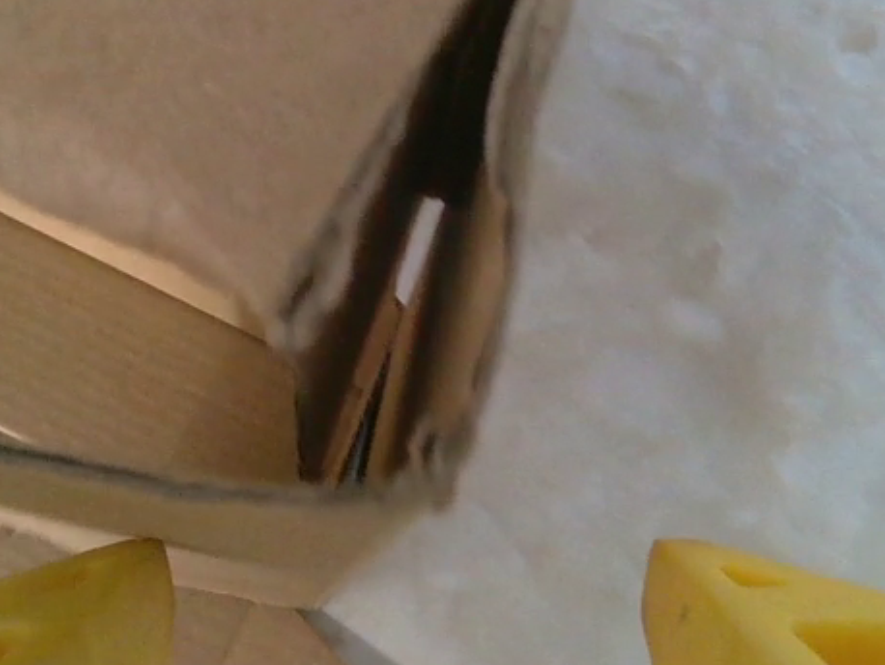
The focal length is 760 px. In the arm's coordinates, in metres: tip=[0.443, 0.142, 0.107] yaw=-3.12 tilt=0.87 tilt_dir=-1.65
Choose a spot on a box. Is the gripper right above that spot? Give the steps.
Box: at (163, 72)
Where the gripper would land: (361, 599)
Offset right in the picture ~ -0.024 m
Offset up in the picture ~ 0.031 m
Picture right, in the arm's axes = (cos(yaw), sin(yaw)) = (cos(-3.12), sin(-3.12)) = (-1.000, -0.022)
Picture up, in the arm's axes = (-sin(yaw), cos(yaw)) = (0.022, -1.000)
Move = offset right * picture right + offset up * picture up = -0.024 * (-1.000, -0.022) + 0.031 * (0.022, -1.000) = (0.025, -0.030) m
Target = tip + move = (0.443, 0.142) + (0.025, -0.030) = (0.468, 0.112) m
Distance to move = sqrt(0.025**2 + (-0.030)**2) = 0.039 m
Lined up (within 0.02 m)? 0.039 >= 0.02, so no
